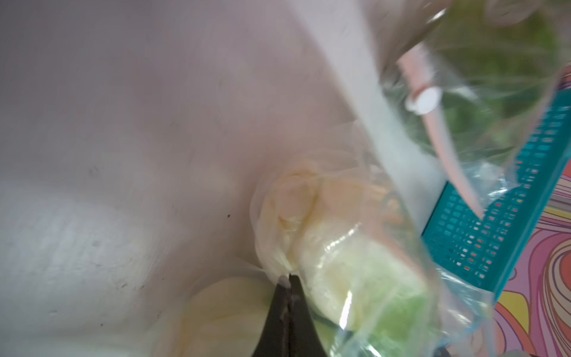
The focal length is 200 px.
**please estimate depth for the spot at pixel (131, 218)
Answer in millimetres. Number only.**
100

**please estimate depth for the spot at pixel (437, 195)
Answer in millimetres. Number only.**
350

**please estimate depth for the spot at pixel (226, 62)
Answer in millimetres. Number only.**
103

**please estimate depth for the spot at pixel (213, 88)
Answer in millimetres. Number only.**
103

